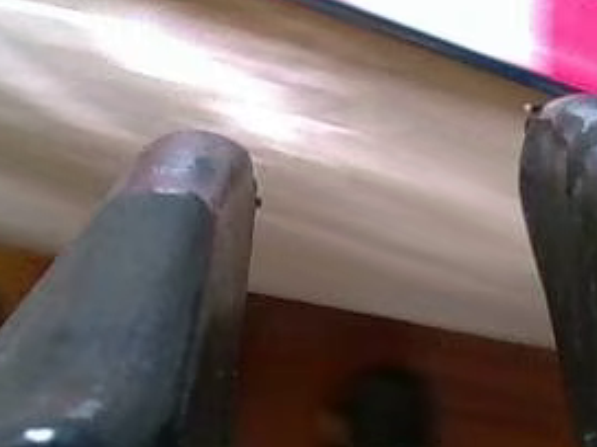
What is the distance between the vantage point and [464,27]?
22.4 cm

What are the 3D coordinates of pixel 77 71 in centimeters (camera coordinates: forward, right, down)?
(24.4, -6.0, -4.1)

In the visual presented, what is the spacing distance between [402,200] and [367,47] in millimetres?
42

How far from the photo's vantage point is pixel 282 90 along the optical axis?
23.6 centimetres

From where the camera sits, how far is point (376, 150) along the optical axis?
0.779 ft

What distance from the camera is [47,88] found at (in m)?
0.248

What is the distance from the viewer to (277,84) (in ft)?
0.774

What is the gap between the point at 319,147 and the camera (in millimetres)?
239

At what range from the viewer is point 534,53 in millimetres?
221

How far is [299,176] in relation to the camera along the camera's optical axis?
242 mm

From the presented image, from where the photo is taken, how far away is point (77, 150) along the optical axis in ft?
0.840

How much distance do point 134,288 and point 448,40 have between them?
17.7cm

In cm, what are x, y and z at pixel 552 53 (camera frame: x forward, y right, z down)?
(22.0, 6.4, -4.3)

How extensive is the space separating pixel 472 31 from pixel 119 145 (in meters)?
0.103

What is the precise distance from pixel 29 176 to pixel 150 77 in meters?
0.052

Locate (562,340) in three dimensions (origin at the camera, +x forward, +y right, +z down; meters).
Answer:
(0.084, 0.026, 0.011)
